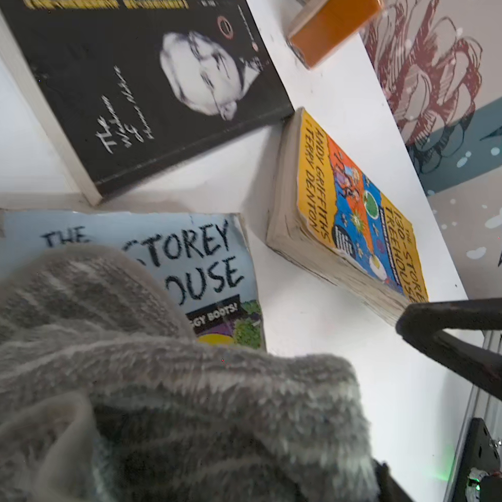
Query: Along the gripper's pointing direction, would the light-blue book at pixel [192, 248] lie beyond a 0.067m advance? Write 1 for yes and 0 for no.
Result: 1
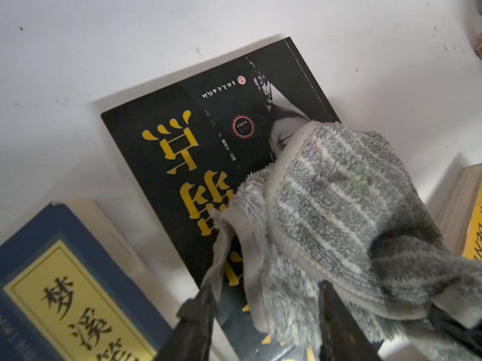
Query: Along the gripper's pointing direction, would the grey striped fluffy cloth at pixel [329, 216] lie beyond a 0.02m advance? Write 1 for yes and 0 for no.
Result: 1
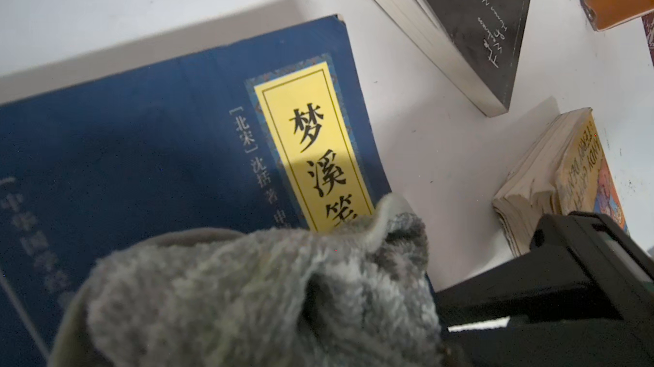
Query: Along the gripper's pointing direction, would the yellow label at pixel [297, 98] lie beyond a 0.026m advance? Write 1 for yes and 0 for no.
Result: 1
